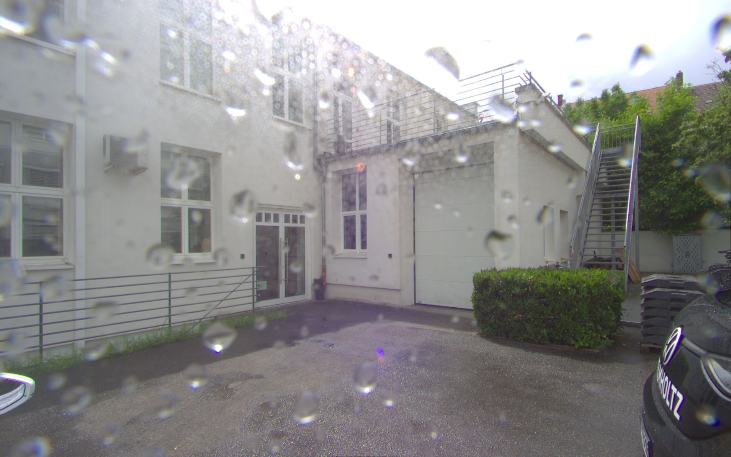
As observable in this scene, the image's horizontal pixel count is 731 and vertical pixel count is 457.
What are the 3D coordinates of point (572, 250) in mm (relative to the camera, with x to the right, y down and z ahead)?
(5288, 367, 9586)

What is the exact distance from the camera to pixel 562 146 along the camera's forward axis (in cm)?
944

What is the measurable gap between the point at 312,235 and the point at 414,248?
121 inches

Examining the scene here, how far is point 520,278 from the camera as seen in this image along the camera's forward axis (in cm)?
562

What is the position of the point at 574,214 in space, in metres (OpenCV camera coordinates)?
(6.57, -0.62, 11.75)

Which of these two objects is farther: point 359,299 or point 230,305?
point 359,299

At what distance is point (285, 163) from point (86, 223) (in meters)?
4.84

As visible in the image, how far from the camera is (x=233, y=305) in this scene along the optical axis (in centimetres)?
890

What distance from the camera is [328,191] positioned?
36.4 ft

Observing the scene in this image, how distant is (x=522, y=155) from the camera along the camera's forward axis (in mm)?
7728

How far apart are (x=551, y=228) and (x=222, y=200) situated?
838 cm

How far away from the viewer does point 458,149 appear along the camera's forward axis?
8.58 m

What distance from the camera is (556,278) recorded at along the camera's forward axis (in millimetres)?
5669

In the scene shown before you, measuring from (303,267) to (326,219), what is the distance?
167 centimetres

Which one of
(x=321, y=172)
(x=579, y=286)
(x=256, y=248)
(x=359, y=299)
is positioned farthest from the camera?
(x=321, y=172)

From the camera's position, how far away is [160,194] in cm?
770

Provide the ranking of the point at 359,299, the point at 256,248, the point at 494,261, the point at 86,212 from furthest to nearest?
the point at 359,299
the point at 256,248
the point at 494,261
the point at 86,212

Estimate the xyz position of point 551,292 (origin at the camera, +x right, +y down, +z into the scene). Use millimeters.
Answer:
(2683, 793, 5394)

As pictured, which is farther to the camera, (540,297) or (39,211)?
(39,211)

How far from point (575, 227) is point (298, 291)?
8.82m

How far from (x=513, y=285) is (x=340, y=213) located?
6462 mm

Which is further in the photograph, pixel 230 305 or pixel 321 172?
pixel 321 172

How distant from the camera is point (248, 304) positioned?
923cm
